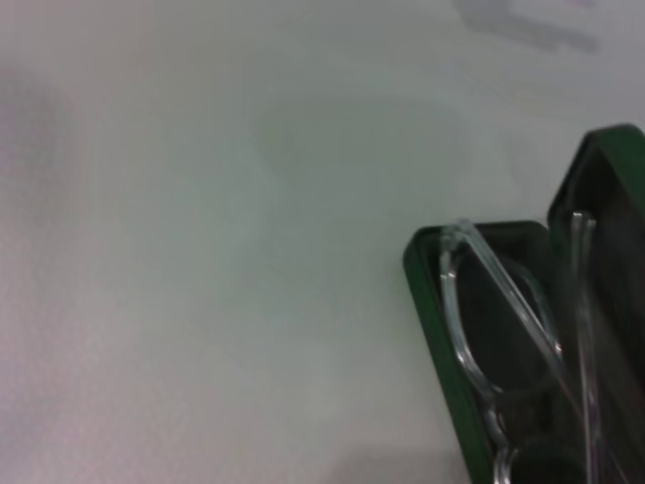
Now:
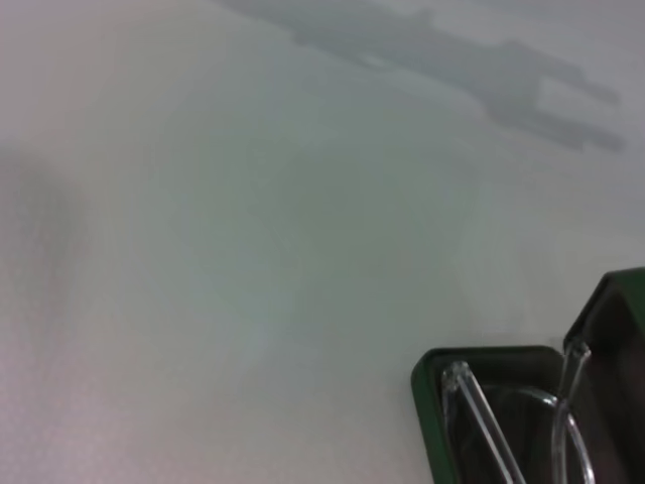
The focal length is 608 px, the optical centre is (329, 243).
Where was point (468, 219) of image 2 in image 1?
[452, 115]
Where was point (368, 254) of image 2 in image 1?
[356, 149]
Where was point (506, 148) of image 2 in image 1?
[487, 49]
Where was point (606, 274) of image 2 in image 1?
[586, 133]
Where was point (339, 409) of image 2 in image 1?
[335, 287]
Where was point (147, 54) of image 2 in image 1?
out of view
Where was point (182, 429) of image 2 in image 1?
[187, 306]
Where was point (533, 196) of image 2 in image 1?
[514, 92]
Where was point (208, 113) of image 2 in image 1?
[188, 17]
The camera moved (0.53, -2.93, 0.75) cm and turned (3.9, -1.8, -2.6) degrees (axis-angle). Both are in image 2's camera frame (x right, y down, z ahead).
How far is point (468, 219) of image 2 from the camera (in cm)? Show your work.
In image 1: (452, 115)
Lens distortion: small
Corrected for the turn = (452, 115) rotated by (-3.9, 1.8, 2.6) degrees = (475, 163)
Disparity in y = 163 - 219 = -56 px
Pixels from centre = 163 - 243 = -80 px
Depth = (focal length × move down - pixels from centre × move ahead) / disparity = (608 × (-2.93) - (-80) × 0.75) / (-56) = (-1781.44 - (-60)) / (-56) = -1721.44 / (-56) = 30.7 cm
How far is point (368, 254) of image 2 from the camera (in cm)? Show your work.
In image 1: (356, 149)
Lens distortion: small
Corrected for the turn = (356, 149) rotated by (-3.9, 1.8, 2.6) degrees = (378, 193)
Disparity in y = 193 - 254 = -61 px
Pixels from centre = 193 - 243 = -50 px
Depth = (focal length × move down - pixels from centre × move ahead) / disparity = (608 × (-2.93) - (-50) × 0.75) / (-61) = (-1781.44 - (-37.5)) / (-61) = -1743.94 / (-61) = 28.6 cm
